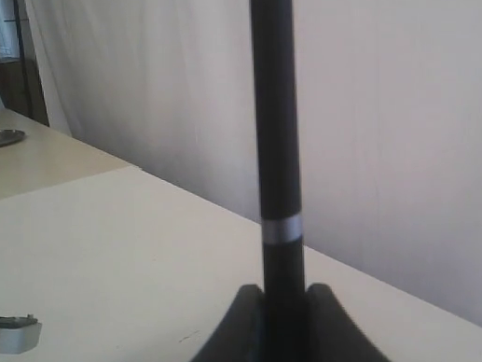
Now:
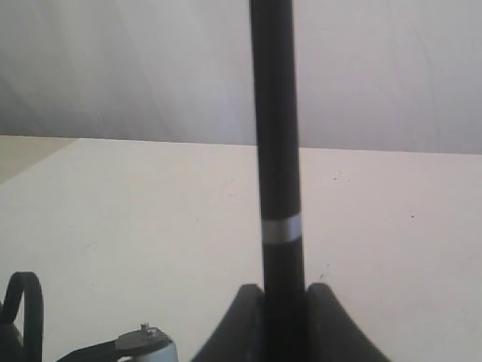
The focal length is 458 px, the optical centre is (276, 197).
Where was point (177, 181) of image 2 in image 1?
[167, 226]
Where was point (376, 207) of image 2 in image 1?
hidden
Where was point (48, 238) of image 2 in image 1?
[56, 240]
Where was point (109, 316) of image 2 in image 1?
[52, 311]
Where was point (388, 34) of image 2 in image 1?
[351, 162]
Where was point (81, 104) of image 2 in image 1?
[148, 139]
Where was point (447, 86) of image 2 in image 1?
[386, 217]
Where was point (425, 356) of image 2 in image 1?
out of view
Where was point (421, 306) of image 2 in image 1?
out of view
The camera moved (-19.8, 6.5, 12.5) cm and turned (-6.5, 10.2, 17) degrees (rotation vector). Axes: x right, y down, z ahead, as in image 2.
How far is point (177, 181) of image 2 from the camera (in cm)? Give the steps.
Same point in image 1: (167, 226)
Lens distortion: small
Corrected for the turn = (167, 226) rotated by (6.5, -10.2, -17) degrees = (84, 220)
Shift in x = 84 − 177 = -93 px
Pixels from centre = 84 − 276 = -192 px
Depth = (focal length × move right − pixels from centre × move ahead) / shift = (458 × (-19.8) − (-192) × 12.5) / (-93) = (-9068.4 − (-2400)) / (-93) = -6668.4 / (-93) = 71.7 cm
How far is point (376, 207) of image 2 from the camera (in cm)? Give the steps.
Same point in image 1: hidden, so can't triangulate
Estimated depth ≈ 52.4 cm
